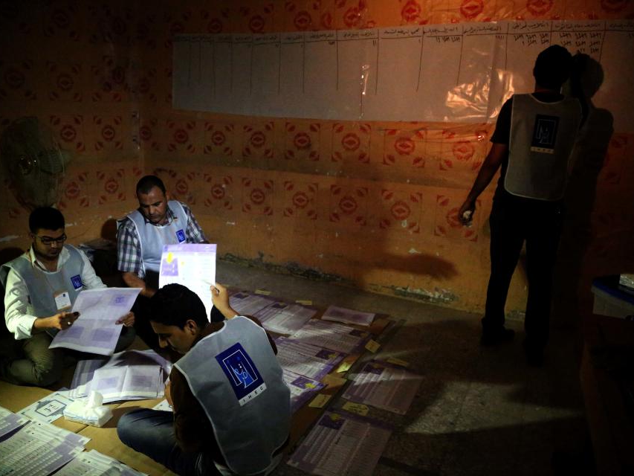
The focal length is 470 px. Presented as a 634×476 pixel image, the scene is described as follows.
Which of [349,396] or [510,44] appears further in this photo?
[510,44]

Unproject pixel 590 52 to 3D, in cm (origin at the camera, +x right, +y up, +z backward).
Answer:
(167, 113, -283)

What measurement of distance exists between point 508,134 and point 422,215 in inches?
41.0

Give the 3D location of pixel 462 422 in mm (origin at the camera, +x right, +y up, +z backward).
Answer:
(717, -909, -2287)

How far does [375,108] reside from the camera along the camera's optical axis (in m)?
3.52

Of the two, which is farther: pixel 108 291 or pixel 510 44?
pixel 510 44

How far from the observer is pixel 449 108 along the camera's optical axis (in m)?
3.28

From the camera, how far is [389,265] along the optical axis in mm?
3746

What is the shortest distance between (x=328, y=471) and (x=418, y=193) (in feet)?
7.05

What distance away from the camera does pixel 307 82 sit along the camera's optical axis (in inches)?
148

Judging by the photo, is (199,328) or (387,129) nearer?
(199,328)

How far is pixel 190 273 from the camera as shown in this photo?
271 centimetres

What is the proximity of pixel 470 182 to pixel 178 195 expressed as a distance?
2774mm

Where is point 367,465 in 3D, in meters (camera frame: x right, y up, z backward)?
(0.21, -0.97, -1.98)

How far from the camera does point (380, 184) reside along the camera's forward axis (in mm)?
3628

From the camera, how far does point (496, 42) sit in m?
3.06

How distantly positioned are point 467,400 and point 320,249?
1891 millimetres

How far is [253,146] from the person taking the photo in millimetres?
4102

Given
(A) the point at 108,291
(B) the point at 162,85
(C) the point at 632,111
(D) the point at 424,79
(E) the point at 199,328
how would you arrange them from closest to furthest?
(E) the point at 199,328, (A) the point at 108,291, (C) the point at 632,111, (D) the point at 424,79, (B) the point at 162,85

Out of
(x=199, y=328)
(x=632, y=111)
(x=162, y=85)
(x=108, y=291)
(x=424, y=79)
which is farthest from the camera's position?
(x=162, y=85)

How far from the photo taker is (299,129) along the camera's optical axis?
3862 millimetres

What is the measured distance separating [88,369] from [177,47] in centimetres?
298

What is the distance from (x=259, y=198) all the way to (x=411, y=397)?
2.33 metres
